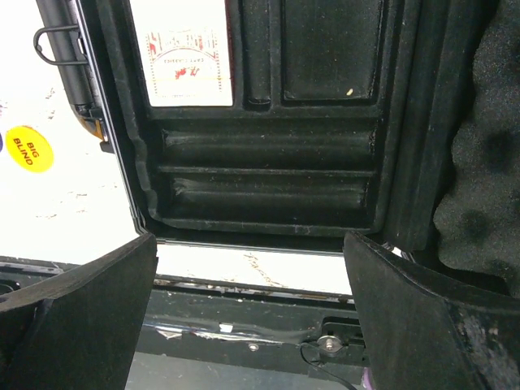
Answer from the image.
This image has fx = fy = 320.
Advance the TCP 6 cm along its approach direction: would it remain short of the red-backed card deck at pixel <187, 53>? yes
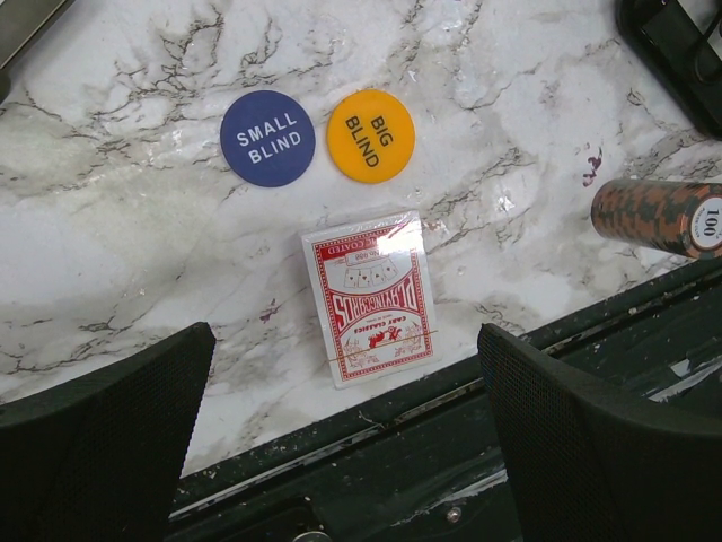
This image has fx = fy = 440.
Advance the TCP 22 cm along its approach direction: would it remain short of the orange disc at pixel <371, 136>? no
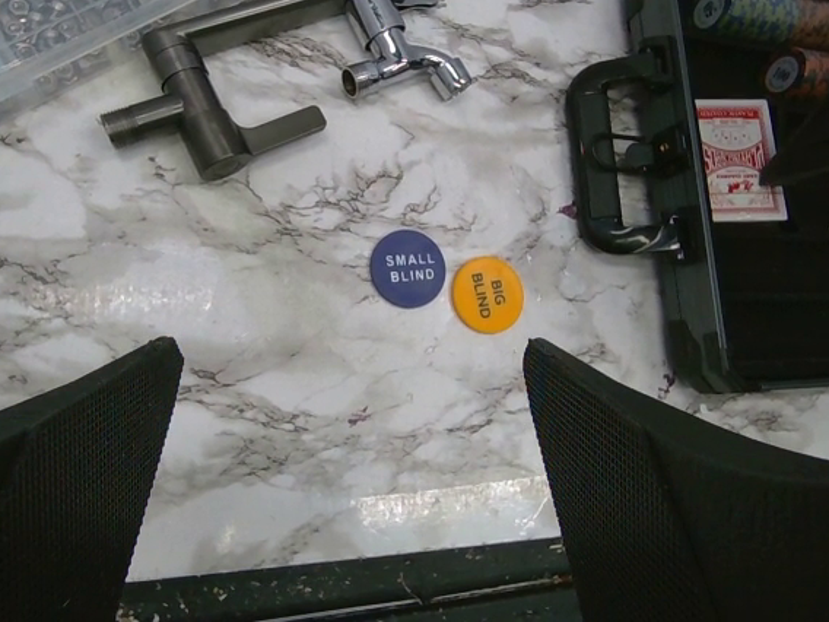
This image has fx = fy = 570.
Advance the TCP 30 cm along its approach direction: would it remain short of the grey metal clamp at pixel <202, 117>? no
